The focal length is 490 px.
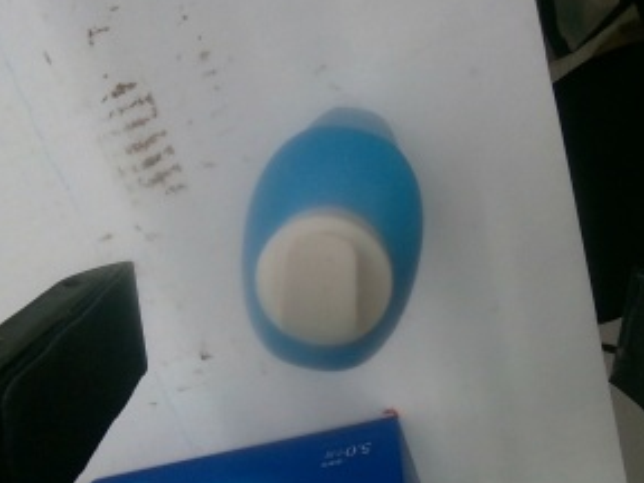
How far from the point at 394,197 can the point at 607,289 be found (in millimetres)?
367

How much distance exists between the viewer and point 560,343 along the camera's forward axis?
1.032ft

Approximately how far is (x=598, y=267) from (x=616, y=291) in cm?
2.8

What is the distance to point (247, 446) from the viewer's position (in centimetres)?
35.5

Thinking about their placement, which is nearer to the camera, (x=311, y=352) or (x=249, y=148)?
(x=311, y=352)

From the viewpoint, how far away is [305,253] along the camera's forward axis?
0.342ft

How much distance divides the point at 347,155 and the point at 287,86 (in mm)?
166

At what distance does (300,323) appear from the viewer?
11.2cm

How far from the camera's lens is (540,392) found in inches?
12.80

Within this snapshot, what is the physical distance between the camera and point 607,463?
338 mm

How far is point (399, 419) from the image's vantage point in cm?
33.8

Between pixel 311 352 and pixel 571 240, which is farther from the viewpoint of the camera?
pixel 571 240

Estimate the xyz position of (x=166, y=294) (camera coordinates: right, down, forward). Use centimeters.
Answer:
(-10.4, 3.5, 32.6)

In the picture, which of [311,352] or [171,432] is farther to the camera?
[171,432]

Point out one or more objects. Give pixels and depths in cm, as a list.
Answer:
- bottle (334, 271): 10.5 cm

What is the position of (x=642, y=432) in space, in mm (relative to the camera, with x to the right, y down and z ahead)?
(715, 426, 1064)

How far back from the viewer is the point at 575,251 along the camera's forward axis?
0.297m

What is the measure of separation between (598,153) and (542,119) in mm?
159
